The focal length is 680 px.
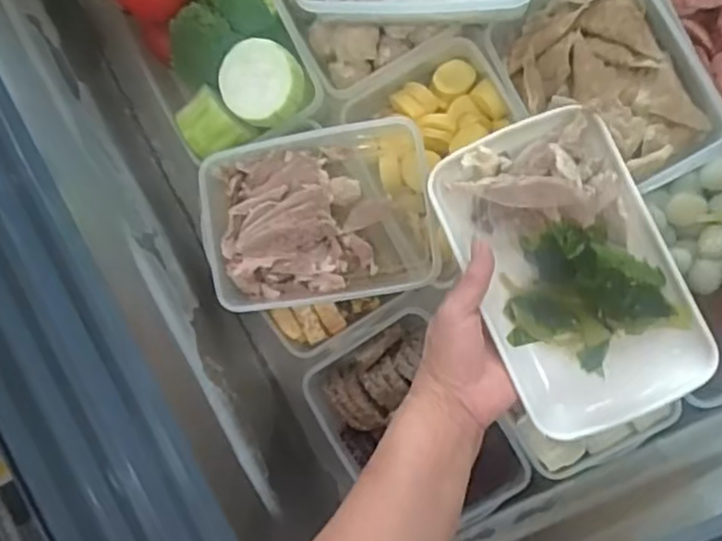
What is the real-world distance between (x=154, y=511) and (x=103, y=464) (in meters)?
0.043

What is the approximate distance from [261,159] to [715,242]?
36.6cm

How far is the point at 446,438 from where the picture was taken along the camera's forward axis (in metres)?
0.419

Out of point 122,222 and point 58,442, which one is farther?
point 122,222

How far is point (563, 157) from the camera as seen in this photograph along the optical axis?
1.504 ft

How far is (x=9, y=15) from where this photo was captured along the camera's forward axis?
512mm

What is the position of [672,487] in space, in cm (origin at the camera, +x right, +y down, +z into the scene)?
(21.1, 14.7, 45.8)

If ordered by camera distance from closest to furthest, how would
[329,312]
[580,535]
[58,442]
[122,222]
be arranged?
[58,442]
[580,535]
[122,222]
[329,312]

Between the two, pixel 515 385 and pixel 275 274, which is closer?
pixel 515 385

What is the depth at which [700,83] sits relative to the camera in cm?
51.9

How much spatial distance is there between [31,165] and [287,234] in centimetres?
18.8

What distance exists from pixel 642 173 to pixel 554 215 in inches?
4.76

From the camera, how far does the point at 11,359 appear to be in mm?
398

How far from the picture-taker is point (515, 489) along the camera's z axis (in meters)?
0.553

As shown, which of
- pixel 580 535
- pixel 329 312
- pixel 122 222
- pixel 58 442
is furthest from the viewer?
pixel 329 312

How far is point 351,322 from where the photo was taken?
0.578 m

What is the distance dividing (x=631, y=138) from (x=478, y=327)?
0.215 metres

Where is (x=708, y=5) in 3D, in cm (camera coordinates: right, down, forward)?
(26.2, -20.0, 50.8)

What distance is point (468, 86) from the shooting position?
58.4 centimetres

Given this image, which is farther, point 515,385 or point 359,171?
point 359,171

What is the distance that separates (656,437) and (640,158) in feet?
0.721

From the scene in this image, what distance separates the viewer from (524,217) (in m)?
0.465

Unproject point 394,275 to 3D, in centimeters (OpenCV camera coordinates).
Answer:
(2.8, 0.4, 56.1)
